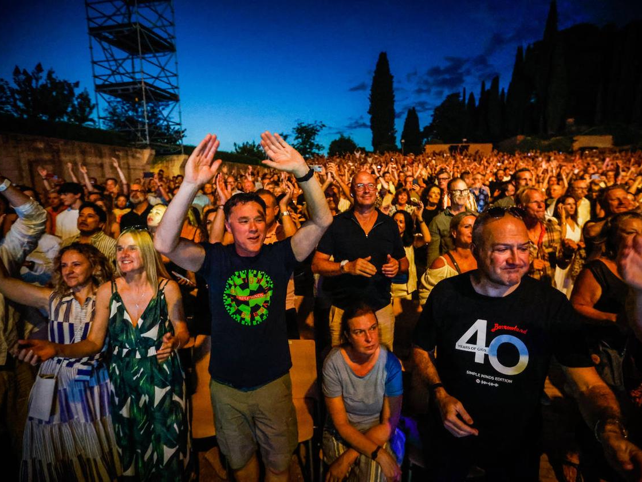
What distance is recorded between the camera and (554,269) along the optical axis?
4.50m

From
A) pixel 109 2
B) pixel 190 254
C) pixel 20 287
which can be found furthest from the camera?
pixel 109 2

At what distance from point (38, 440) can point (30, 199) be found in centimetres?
180

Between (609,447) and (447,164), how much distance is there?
1733 cm

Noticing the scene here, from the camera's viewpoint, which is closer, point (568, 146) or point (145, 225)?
point (145, 225)

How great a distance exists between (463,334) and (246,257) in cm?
143

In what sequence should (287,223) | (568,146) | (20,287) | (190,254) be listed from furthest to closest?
(568,146)
(287,223)
(20,287)
(190,254)

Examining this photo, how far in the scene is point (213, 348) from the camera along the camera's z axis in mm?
2271

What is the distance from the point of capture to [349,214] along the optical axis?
352 centimetres

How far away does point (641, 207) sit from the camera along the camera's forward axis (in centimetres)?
391

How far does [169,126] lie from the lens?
20956 mm

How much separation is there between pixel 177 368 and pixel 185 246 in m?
1.04

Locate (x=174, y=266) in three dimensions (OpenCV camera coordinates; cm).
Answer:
(-208, 37, 470)

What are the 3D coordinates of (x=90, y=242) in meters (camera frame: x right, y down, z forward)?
(-2.58, 0.01, 3.68)

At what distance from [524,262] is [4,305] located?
366cm

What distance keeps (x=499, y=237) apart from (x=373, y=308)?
5.67 feet

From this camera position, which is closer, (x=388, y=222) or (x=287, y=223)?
(x=388, y=222)

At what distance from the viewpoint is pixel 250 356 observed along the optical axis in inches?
86.0

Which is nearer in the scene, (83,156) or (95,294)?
(95,294)

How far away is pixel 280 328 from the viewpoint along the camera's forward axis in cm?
235

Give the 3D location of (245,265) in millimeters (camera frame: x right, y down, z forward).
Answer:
(-513, 167, 2240)

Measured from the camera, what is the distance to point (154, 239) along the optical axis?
6.38ft

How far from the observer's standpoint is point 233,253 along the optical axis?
7.48 feet
